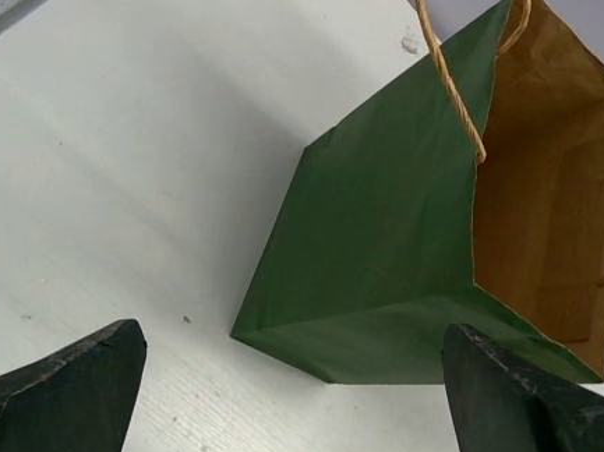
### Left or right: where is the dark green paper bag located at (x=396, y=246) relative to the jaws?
Right, no doubt.

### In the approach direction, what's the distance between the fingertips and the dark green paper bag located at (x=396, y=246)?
About 0.126 meters, forward only.

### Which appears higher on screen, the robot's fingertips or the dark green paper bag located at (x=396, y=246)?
The dark green paper bag located at (x=396, y=246) is higher in the 2D image.

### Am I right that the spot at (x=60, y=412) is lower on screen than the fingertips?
Yes.

